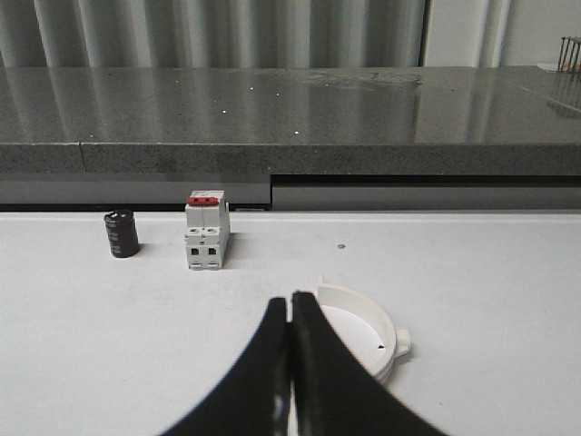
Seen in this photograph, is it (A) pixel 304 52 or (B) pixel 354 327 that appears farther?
(A) pixel 304 52

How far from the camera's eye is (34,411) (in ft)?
1.026

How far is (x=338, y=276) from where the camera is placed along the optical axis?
18.08 inches

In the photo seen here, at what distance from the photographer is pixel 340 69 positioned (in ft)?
3.410

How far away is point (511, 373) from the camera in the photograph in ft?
1.121

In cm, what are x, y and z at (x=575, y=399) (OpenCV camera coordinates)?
(20.4, 13.6, 31.9)

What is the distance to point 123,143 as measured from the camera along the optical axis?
53.6 centimetres

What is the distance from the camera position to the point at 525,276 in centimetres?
45.6

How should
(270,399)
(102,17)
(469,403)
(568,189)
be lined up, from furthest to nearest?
(102,17) > (568,189) > (469,403) > (270,399)

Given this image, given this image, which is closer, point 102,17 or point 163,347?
point 163,347

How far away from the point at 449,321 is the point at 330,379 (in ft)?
1.169

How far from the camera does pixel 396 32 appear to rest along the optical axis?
106.0 centimetres

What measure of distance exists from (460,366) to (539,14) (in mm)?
987

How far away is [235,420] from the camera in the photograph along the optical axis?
2.52 inches

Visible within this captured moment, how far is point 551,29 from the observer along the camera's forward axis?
1042 mm

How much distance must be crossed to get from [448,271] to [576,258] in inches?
5.83

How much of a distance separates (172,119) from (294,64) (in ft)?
1.708

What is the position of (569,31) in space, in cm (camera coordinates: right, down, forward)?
(65.5, -40.9, 104.5)

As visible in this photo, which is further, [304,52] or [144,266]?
[304,52]

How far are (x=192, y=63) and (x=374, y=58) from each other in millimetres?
433

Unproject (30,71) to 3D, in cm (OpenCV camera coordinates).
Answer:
(-57.8, -30.6, 101.4)

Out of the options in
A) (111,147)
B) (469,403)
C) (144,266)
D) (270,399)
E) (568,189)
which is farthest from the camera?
(568,189)

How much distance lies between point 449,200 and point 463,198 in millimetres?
17
